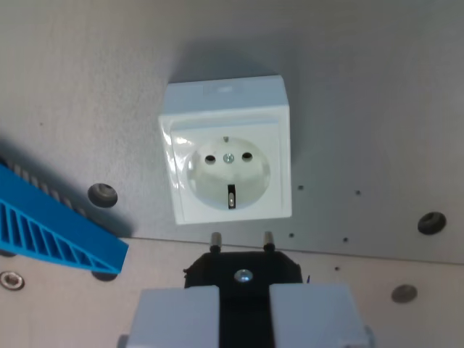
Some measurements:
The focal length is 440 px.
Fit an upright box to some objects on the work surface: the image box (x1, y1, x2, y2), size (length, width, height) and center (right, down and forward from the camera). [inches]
white power socket: [160, 76, 291, 224], [2.4, 2.3, 2.1], [-0.1, -0.6, 9.2] in

